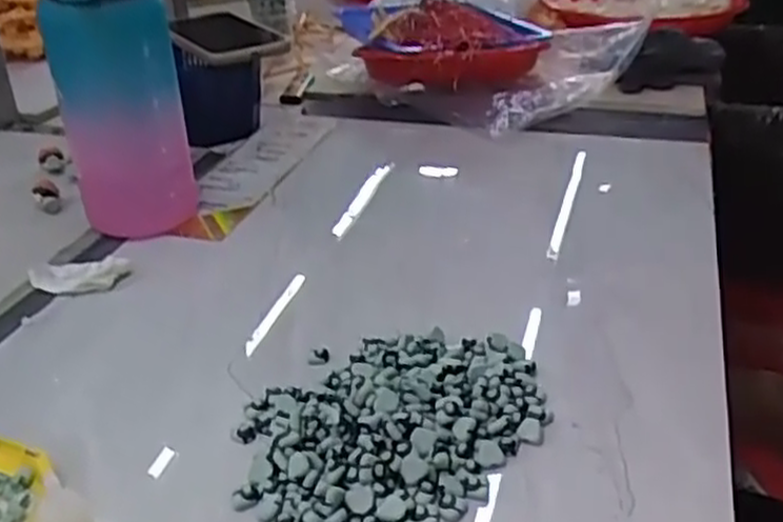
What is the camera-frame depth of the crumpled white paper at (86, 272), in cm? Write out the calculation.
Opposite edges: (30, 283), (131, 270)
True span parallel to the image plane ≈ 6.5 cm
Span in pixels = sqrt((131 - 30)^2 + (283 - 270)^2) = 102 px
Focal length ≈ 820 px
Depth = focal length * true span / span in pixels = 820 * 6.5 / 102 = 52.3 cm
